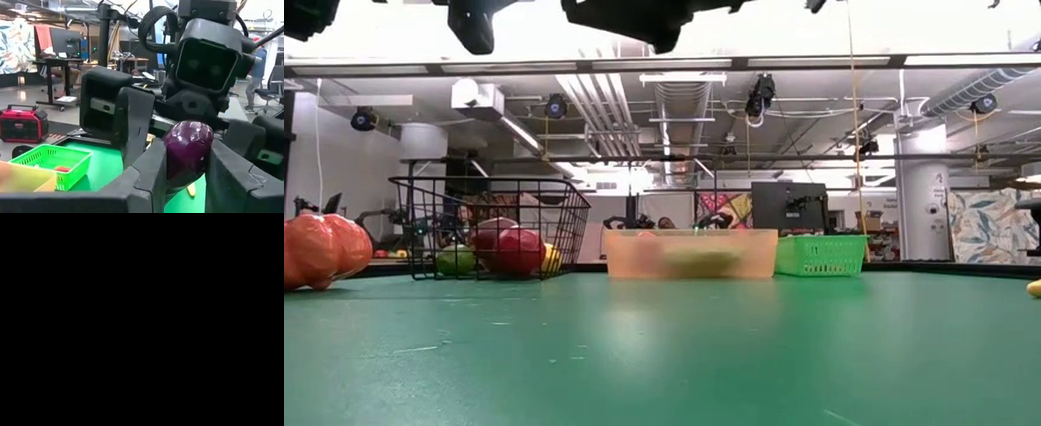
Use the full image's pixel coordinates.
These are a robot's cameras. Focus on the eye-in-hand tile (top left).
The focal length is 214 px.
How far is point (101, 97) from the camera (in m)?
0.18
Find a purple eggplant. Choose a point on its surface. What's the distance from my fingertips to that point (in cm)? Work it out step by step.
Where the fingertips would meet: pixel (186, 147), depth ~ 11.0 cm
Purple eggplant: pixel (187, 150), depth ~ 9.2 cm
Forward = object depth - fingertip depth = 9.2 - 11.0 = -1.8 cm
Right of the fingertips ~ -0.1 cm
Down from the fingertips ~ -0.2 cm
Straight-line distance = sqrt(forward**2 + right**2 + down**2) = sqrt((-1.8)**2 + (-0.1)**2 + (-0.2)**2) = 1.8 cm
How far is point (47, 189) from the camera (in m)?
0.39
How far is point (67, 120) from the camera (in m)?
3.32
